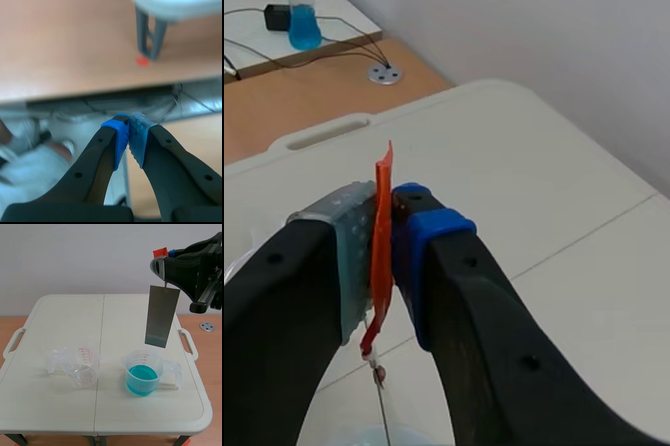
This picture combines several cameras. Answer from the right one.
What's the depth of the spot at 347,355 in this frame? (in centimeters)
Depth: 41 cm.
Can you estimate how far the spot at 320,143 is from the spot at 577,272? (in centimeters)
Roughly 31 cm in a straight line.
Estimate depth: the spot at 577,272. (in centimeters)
Depth: 49 cm.
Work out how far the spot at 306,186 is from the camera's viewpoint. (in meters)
That's 0.53 m.
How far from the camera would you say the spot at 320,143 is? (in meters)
That's 0.57 m.
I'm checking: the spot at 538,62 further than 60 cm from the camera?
Yes
